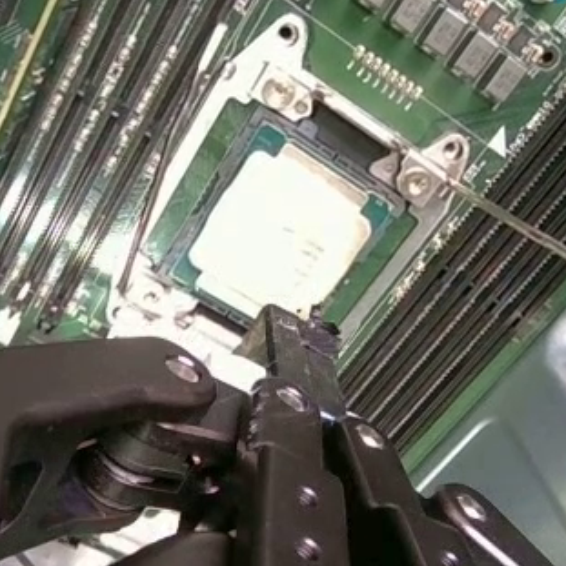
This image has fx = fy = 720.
The silver-topped cpu at pixel 283,233: how wide?
(A) 1.7 inches (B) 0.8 inches
A
How far off is the silver-topped cpu at pixel 283,233 from whoever took this picture?
(A) 2.5 inches (B) 8.1 inches (C) 5.5 inches (D) 3.8 inches
B
